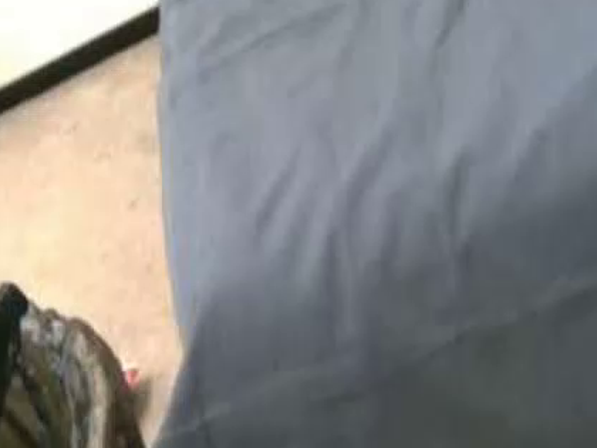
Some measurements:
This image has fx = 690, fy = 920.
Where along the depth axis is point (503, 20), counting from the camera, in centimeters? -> Estimated at 40.3 cm.
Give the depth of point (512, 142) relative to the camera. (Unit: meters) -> 0.322 m from the camera.
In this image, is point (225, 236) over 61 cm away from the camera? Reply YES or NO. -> NO
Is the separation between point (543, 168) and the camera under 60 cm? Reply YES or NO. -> YES
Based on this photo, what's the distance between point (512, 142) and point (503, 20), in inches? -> 4.0 in or so.
